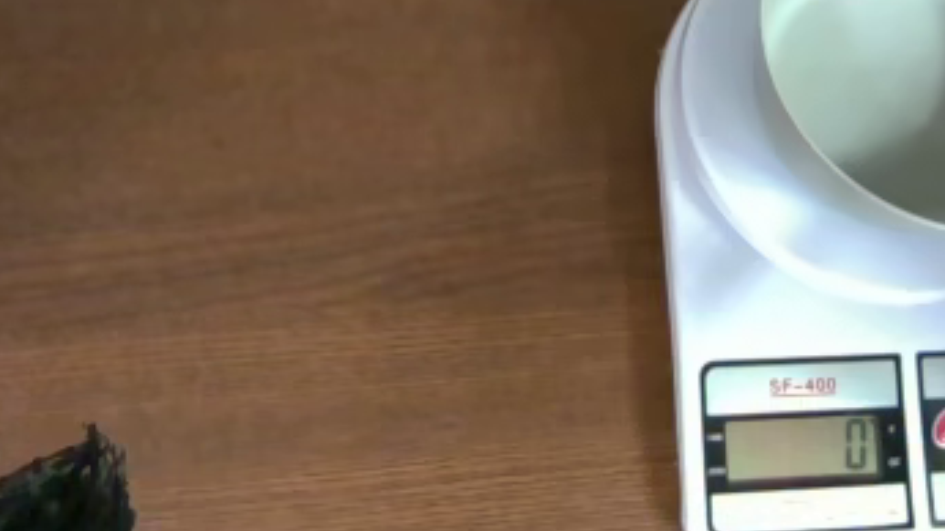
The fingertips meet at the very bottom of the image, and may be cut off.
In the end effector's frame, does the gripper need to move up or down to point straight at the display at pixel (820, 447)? down
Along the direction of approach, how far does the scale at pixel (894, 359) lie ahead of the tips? approximately 170 mm
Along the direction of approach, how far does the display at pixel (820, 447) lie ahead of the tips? approximately 152 mm
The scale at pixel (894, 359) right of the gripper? yep
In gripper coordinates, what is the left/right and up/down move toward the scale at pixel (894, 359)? 113 mm to the right, 108 mm down
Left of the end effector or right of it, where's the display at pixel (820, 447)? right
